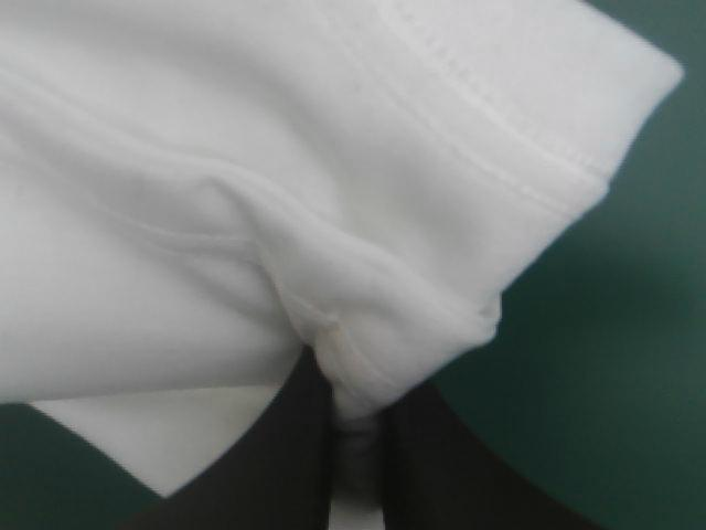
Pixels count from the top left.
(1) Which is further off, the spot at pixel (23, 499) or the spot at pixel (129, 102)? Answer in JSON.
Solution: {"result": "spot at pixel (23, 499)"}
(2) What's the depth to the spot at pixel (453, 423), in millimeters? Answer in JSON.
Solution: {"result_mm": 86}
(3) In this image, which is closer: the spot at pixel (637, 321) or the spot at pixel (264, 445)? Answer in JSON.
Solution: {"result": "spot at pixel (264, 445)"}
